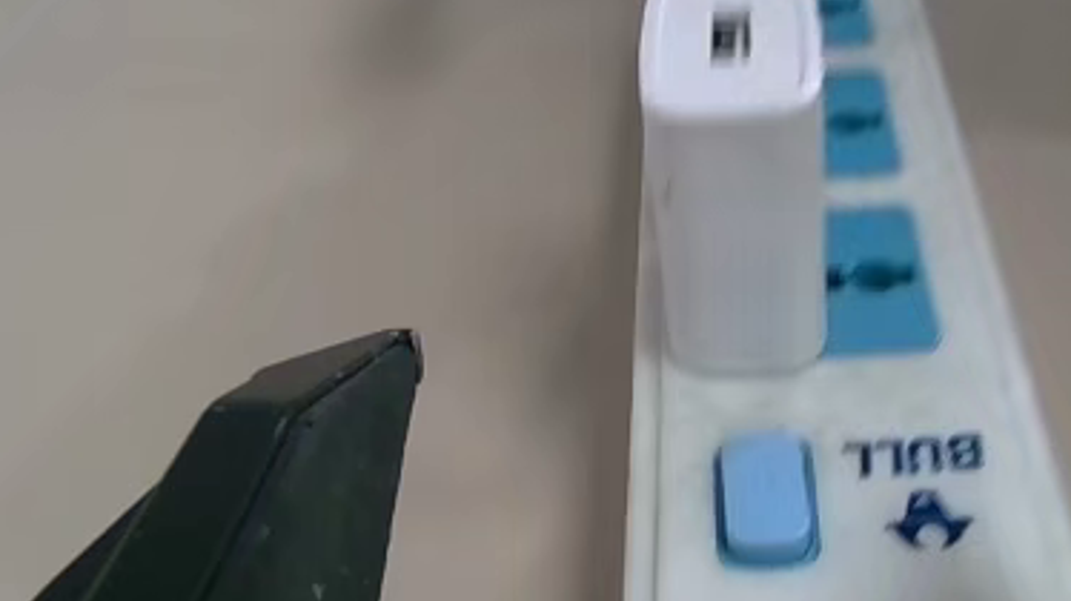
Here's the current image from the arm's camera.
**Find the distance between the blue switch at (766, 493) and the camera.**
Around 14.2cm

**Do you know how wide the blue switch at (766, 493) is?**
Around 1.2cm

